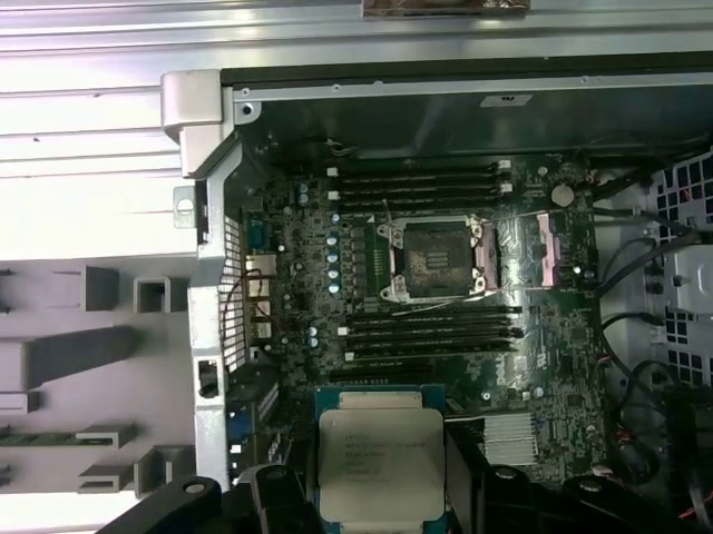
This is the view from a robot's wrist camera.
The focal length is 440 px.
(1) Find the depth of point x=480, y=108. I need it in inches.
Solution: 11.5 inches
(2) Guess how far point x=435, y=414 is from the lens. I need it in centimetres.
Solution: 14.8 centimetres
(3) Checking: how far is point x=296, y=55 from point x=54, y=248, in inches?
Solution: 11.4 inches
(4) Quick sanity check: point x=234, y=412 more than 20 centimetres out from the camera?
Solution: yes
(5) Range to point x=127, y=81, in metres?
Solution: 0.410 metres
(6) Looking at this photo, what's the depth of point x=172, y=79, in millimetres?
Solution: 241 millimetres
